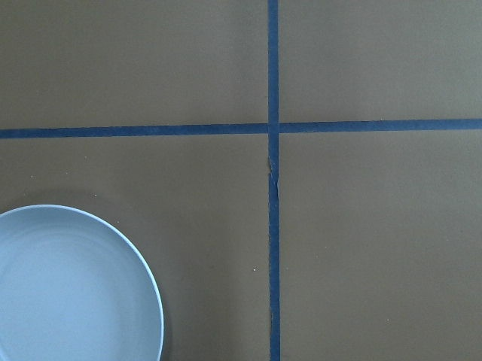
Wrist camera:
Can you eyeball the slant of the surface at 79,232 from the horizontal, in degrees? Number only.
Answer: 20
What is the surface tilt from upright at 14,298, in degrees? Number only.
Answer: 87
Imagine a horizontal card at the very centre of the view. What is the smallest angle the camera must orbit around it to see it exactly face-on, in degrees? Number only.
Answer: 4
